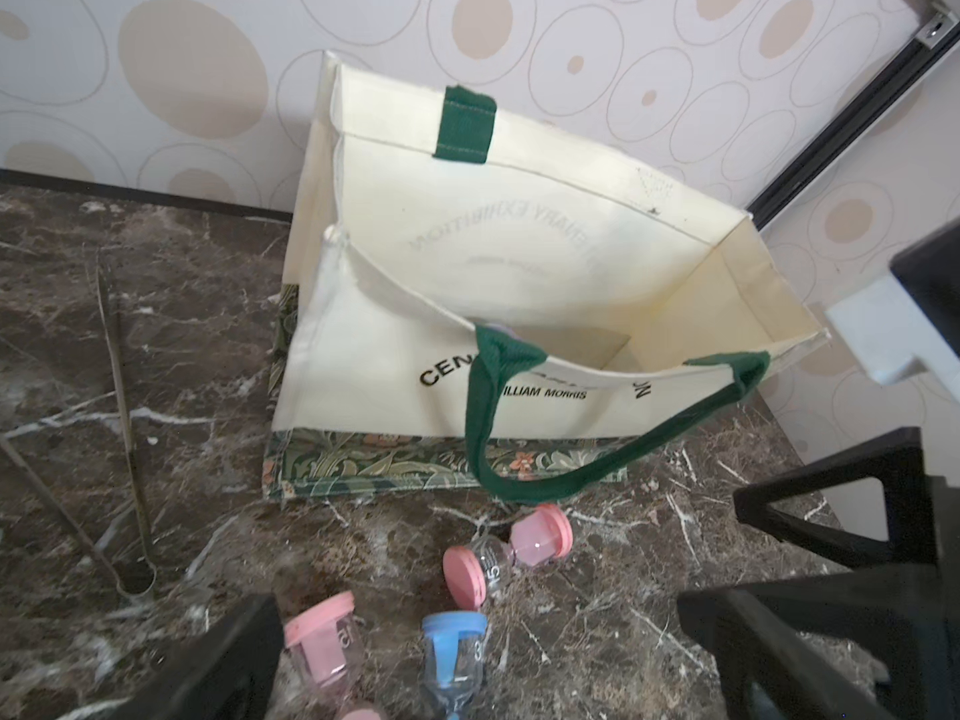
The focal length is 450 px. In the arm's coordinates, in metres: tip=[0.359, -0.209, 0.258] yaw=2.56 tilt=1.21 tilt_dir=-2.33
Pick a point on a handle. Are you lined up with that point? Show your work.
Handle: pixel (508, 354)
Where the gripper would land, going straight down: (314, 716)
Gap right in the picture ≈ 0.021 m
Gap up in the picture ≈ 0.101 m
Picture right, in the arm's axes = (cos(yaw), sin(yaw)) = (cos(2.56), sin(2.56)) = (-0.836, 0.549)
Picture up, in the arm's axes = (-sin(yaw), cos(yaw)) = (-0.549, -0.836)
Move = gap right × picture right + gap up × picture up = 0.021 × (-0.836, 0.549) + 0.101 × (-0.549, -0.836) = (-0.073, -0.073) m
New position = tip + move = (0.359, -0.209) + (-0.073, -0.073) = (0.286, -0.282) m
Length of the move = √((-0.073)² + (-0.073)²) = 0.103 m
Lined up (within 0.02 m)? 0.103 ≥ 0.02, so no
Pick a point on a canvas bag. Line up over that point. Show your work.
Canvas bag: pixel (534, 293)
Where the gripper would land, going straight down: (314, 716)
Gap right in the picture ≈ 0.103 m
Gap up in the picture ≈ 0.284 m
Picture right, in the arm's axes = (cos(yaw), sin(yaw)) = (cos(2.56), sin(2.56)) = (-0.836, 0.549)
Picture up, in the arm's axes = (-sin(yaw), cos(yaw)) = (-0.549, -0.836)
Move = gap right × picture right + gap up × picture up = 0.103 × (-0.836, 0.549) + 0.284 × (-0.549, -0.836) = (-0.242, -0.181) m
New position = tip + move = (0.359, -0.209) + (-0.242, -0.181) = (0.117, -0.390) m
Length of the move = √((-0.242)² + (-0.181)²) = 0.302 m
Lined up before moving (within 0.02 m)? 0.302 ≥ 0.02, so no
